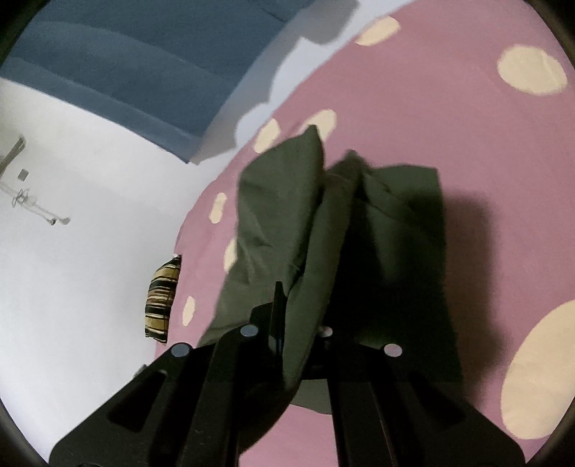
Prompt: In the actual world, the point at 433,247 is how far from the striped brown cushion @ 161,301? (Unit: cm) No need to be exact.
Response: They're about 94 centimetres apart.

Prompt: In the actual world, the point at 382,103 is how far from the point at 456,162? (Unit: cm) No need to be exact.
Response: They're about 13 centimetres apart.

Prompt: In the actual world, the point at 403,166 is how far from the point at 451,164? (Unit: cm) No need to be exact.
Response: They're about 5 centimetres apart.

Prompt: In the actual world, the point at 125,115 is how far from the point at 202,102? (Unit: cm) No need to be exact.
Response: They're about 32 centimetres apart.

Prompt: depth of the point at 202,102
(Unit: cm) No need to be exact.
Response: 57 centimetres.

